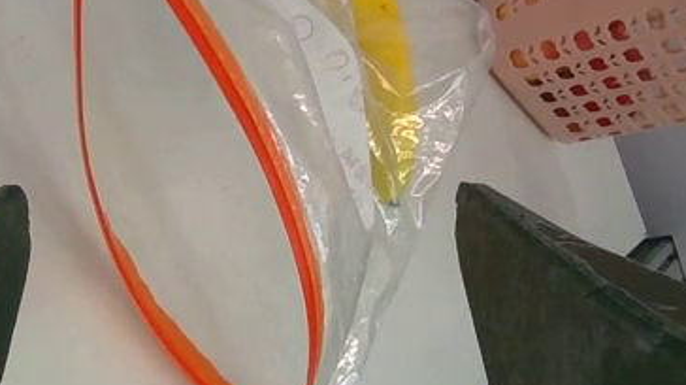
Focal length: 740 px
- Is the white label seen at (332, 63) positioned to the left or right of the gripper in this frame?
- I'm going with right.
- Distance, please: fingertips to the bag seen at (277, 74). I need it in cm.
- My estimate: 7.1 cm.
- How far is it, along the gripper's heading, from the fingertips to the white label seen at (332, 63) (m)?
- Approximately 0.092 m.
